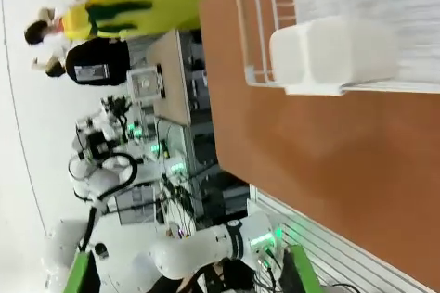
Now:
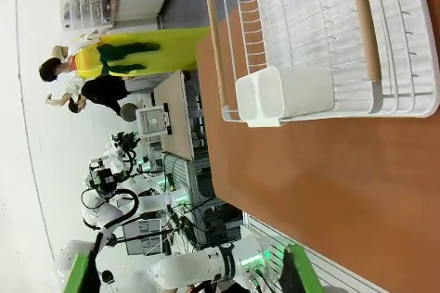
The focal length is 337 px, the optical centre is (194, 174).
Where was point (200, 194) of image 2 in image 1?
[197, 161]
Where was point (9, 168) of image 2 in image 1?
out of view
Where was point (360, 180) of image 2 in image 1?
[421, 166]
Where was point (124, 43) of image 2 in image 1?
[114, 2]
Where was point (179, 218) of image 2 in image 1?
[175, 187]
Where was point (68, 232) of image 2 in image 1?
[58, 200]
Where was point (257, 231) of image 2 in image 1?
[267, 207]
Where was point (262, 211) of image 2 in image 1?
[280, 190]
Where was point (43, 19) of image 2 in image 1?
out of view
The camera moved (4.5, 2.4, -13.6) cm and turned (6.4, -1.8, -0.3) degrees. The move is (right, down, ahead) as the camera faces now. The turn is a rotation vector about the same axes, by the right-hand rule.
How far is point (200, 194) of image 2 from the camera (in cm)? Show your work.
In image 1: (197, 161)
Lens distortion: small
Without the rotation = (197, 161) rotated by (-6.4, 1.8, 0.3) degrees = (208, 199)
Parallax in x = 208 − 200 = 8 px, too small to triangulate
Depth by eye ≈ 225.3 cm
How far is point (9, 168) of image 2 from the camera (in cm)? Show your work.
In image 1: out of view, so can't triangulate
Depth by eye ≈ 472.4 cm
